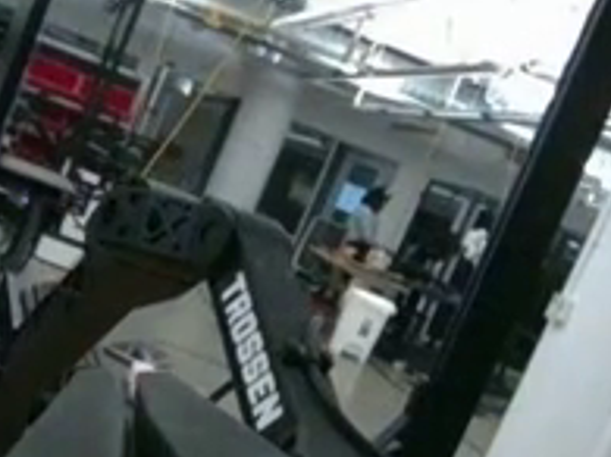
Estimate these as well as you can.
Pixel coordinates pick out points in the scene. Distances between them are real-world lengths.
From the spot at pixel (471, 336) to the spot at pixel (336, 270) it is 4.27 m.
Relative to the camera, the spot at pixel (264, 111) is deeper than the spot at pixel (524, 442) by 1.17 m.
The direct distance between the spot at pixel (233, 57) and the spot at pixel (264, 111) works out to 0.31 m.
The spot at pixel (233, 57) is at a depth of 4.91 m.
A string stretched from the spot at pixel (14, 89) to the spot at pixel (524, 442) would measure 2.98 m.
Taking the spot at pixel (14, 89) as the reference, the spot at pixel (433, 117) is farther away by 3.83 m.
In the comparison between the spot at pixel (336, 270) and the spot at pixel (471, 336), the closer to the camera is the spot at pixel (471, 336).
